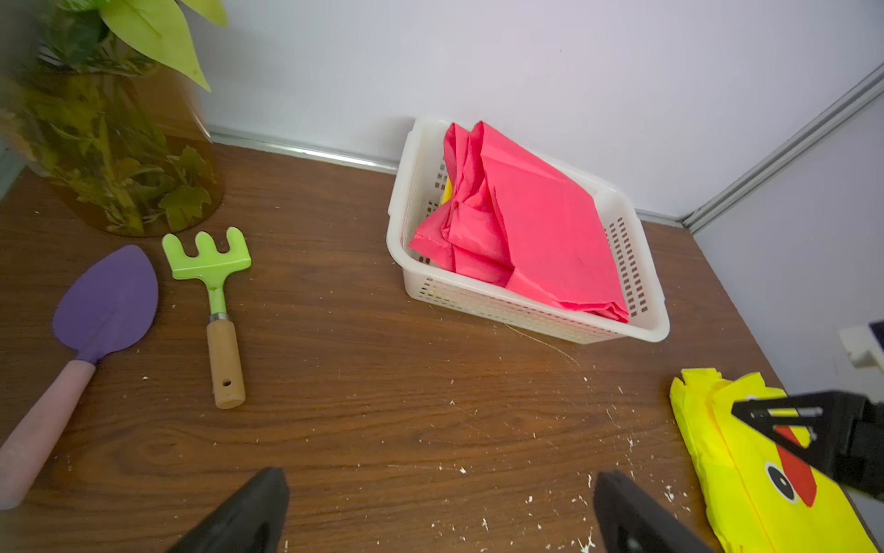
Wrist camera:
Prompt: Tell me the gap between the fingertips and the green toy rake at x=210, y=259. Answer in a sentence.
Response: It measures 0.357 metres.

Prompt: Sideways, where's the pink folded raincoat at x=535, y=229 compared to the fingertips? Tell me briefly.
Response: Just about 0.107 metres to the right.

Prompt: how much further does the gripper need to advance to be level with the purple trowel at x=104, y=307
Tell me briefly.
Response: 0.196 metres more.

Prompt: to reach the purple trowel at x=104, y=307 do the jaws go right? Write 1 for yes and 0 for no.
Response: 0

